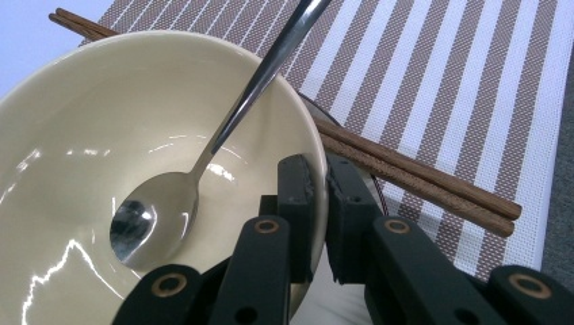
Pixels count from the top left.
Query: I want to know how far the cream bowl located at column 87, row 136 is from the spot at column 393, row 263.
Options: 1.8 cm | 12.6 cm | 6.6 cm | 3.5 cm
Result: 12.6 cm
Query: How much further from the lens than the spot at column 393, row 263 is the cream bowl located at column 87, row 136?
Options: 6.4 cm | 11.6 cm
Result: 6.4 cm
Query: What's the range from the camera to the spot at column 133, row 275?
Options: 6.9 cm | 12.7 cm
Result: 12.7 cm
